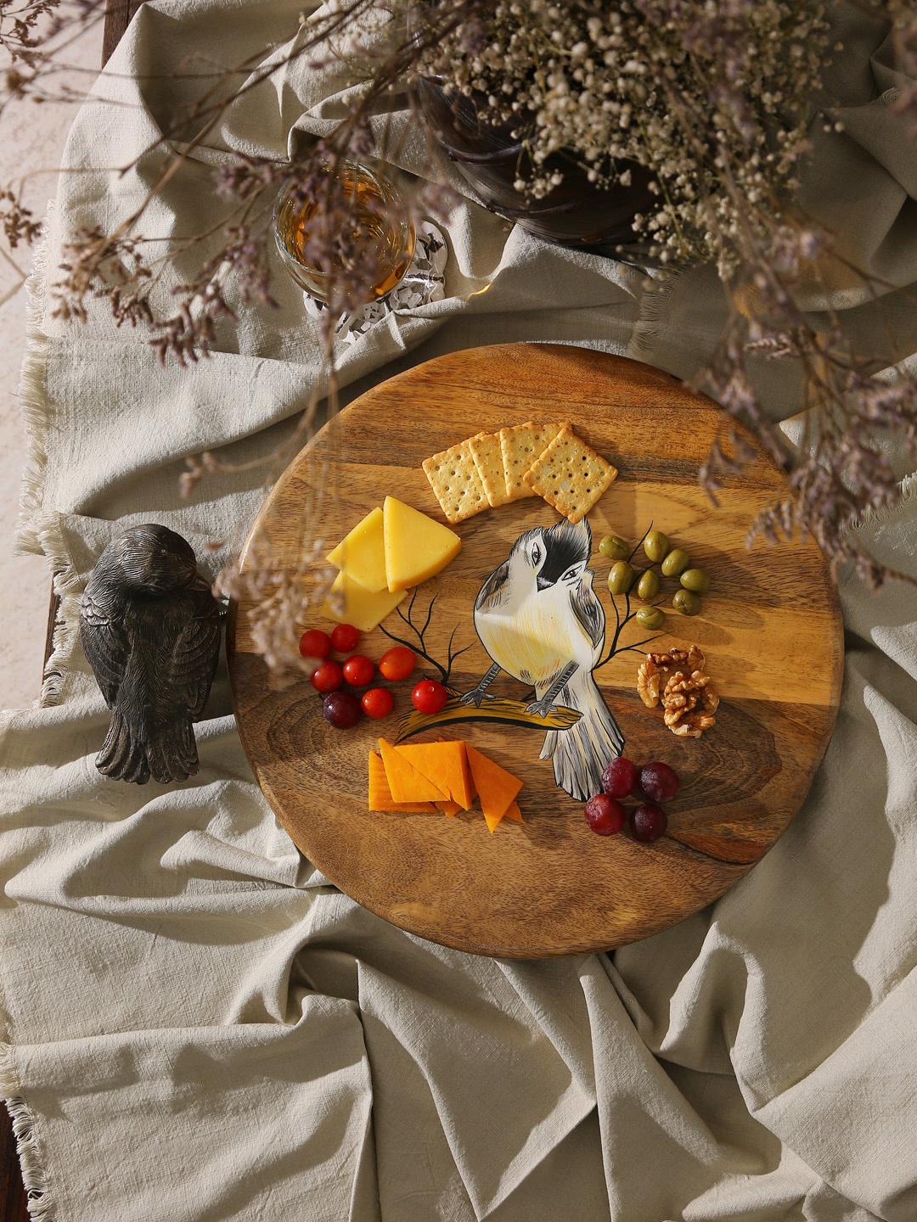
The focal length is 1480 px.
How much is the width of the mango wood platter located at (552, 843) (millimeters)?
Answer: 360 millimeters.
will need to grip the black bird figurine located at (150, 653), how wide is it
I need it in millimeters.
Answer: 80 millimeters.
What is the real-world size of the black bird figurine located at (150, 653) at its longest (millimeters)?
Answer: 152 millimeters.
